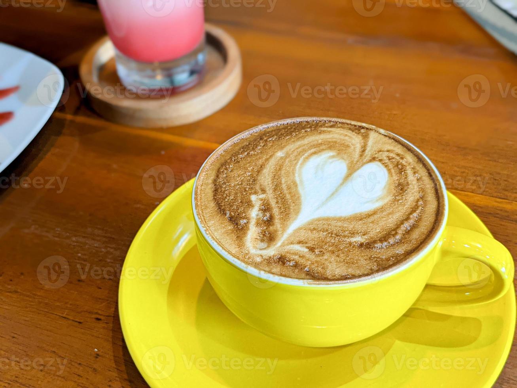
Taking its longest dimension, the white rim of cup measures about 9.2cm.
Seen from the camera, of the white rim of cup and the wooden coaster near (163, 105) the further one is the wooden coaster.
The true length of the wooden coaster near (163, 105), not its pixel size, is 9.2cm.
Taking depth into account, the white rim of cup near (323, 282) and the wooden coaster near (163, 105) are 19.4cm apart.
